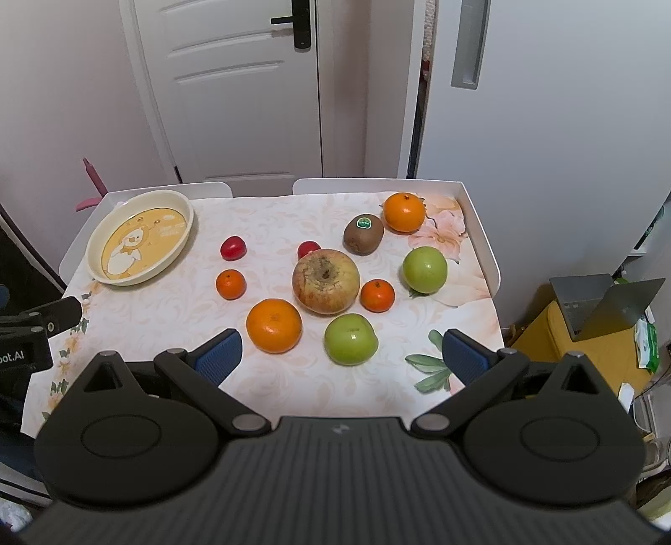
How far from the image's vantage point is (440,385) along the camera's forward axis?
0.977 feet

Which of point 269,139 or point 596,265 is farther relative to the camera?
point 269,139

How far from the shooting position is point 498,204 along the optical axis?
60.3 centimetres

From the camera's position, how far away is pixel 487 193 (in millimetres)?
581

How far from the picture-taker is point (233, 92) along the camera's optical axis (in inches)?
45.04

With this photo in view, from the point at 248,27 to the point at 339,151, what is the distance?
0.707 metres

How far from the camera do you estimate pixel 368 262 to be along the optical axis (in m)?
0.410

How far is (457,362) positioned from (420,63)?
1.442ft

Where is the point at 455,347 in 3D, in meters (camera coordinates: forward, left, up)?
(0.116, -0.047, -0.036)

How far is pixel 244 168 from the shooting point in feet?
4.753

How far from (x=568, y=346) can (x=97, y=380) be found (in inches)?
36.49

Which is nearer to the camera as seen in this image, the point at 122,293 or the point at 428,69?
the point at 122,293

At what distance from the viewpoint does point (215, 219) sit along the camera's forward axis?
0.467 metres

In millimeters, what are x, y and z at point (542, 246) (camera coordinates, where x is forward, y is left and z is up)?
(703, -538, 29)

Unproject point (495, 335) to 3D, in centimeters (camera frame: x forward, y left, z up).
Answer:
(32.7, -18.4, -9.2)

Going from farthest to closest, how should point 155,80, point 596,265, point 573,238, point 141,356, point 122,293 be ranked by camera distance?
point 155,80 → point 596,265 → point 573,238 → point 122,293 → point 141,356

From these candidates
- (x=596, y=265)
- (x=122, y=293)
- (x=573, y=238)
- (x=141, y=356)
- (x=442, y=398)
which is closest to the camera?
(x=442, y=398)

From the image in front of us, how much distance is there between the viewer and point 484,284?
0.378m

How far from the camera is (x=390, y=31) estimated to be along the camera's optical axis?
1.680 feet

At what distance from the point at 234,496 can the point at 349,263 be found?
0.996 feet

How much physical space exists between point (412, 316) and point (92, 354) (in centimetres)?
42.2

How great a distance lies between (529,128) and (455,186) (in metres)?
0.202

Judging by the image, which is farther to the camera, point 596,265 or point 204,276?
point 596,265
